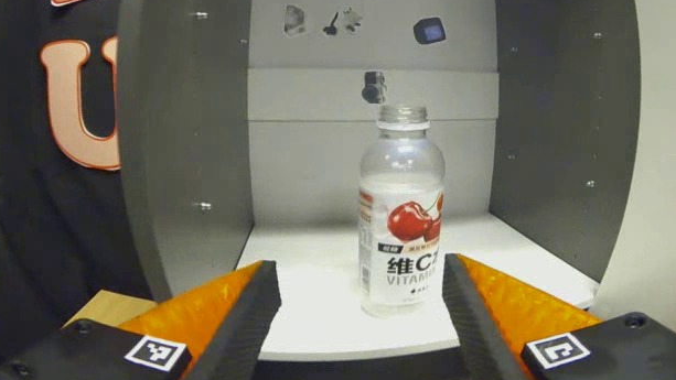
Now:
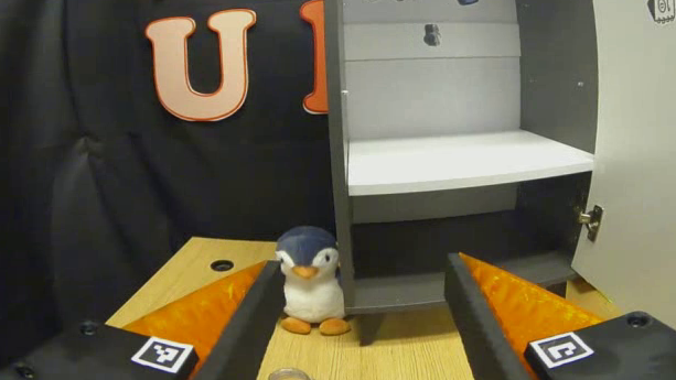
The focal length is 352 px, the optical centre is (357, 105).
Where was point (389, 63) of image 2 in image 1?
[311, 126]
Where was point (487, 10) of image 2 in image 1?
[457, 52]
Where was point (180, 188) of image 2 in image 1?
[85, 237]
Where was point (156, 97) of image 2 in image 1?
[51, 133]
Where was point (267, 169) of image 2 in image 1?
hidden
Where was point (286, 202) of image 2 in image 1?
hidden
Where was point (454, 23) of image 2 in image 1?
[408, 70]
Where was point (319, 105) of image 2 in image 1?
hidden
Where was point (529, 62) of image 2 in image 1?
[510, 129]
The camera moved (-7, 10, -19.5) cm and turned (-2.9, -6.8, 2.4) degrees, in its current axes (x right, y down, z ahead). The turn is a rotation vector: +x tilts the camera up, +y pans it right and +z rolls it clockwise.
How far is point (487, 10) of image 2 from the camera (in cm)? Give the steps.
Match in image 1: (457, 52)
Lens distortion: too large to triangulate
Depth ≈ 65.4 cm
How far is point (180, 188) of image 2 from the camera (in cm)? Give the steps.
Match in image 1: (85, 237)
Lens distortion: too large to triangulate
Depth ≈ 89.6 cm
